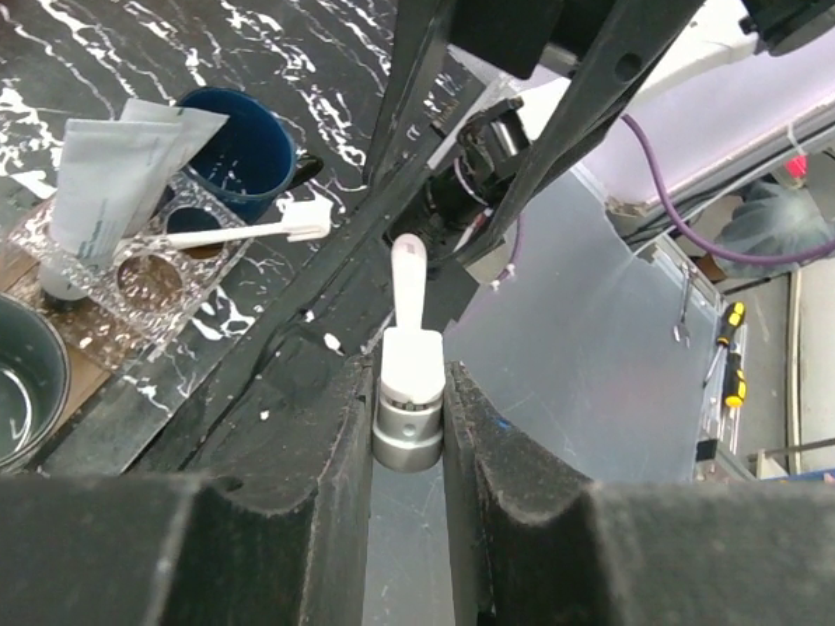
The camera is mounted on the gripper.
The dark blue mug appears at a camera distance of 472 mm.
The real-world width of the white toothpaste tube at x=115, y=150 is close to 43 mm.
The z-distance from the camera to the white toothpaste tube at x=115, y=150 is 274 mm.
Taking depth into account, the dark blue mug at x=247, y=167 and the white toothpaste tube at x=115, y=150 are 202 mm apart.
